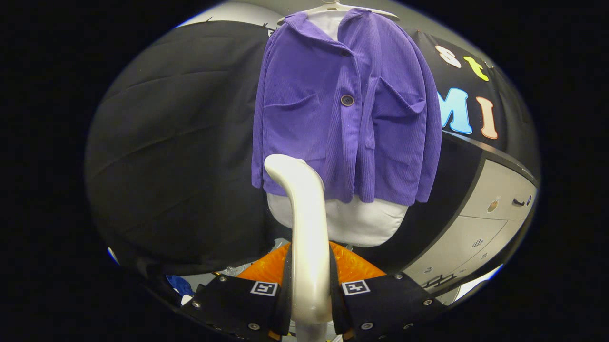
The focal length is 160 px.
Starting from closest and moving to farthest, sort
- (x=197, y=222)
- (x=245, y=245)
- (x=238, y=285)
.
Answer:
1. (x=238, y=285)
2. (x=197, y=222)
3. (x=245, y=245)

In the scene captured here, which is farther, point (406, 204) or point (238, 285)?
point (406, 204)

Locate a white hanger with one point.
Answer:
[333,7]

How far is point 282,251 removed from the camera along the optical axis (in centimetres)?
11.9

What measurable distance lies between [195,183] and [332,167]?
0.686 meters

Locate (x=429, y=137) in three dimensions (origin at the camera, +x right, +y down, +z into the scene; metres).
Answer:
(0.209, -0.079, 0.205)

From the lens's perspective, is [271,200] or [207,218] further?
[207,218]

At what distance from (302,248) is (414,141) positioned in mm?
233

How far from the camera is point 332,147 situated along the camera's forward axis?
231mm

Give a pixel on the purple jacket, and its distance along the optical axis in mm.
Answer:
(345, 104), 203 mm

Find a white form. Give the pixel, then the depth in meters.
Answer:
[361,221], 0.256 meters

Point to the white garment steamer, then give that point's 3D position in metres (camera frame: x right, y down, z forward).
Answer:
[304,228], at (-0.004, 0.045, 0.114)

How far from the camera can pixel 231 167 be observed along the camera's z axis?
0.757 meters

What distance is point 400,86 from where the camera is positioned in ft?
0.582

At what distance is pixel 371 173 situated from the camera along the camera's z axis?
0.211 metres

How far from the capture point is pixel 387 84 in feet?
0.583

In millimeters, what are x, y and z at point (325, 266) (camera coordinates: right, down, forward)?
(11, 73, 94)

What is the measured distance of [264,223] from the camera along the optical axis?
1.006m

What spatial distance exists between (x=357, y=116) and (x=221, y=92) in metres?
0.737

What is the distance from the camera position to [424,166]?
22.4 centimetres

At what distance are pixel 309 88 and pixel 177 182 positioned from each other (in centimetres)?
69.3
